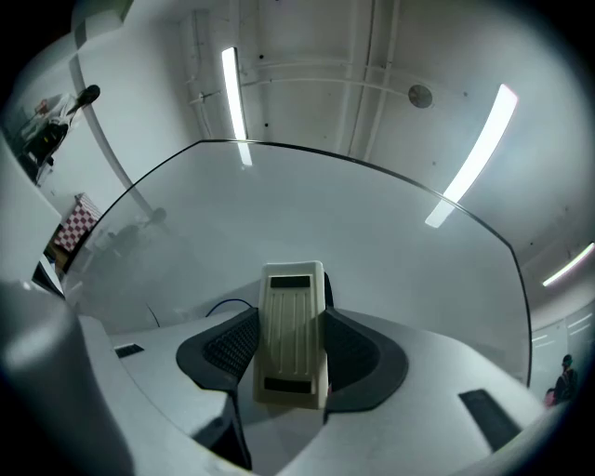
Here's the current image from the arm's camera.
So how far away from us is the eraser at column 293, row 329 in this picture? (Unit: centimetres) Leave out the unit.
8.4

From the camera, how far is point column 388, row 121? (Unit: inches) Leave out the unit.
48.0

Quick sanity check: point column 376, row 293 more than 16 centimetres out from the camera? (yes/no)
no

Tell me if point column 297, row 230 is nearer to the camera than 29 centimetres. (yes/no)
yes

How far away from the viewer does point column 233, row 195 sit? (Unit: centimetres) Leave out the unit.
21.9

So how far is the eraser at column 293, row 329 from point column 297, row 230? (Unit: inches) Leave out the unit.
4.5

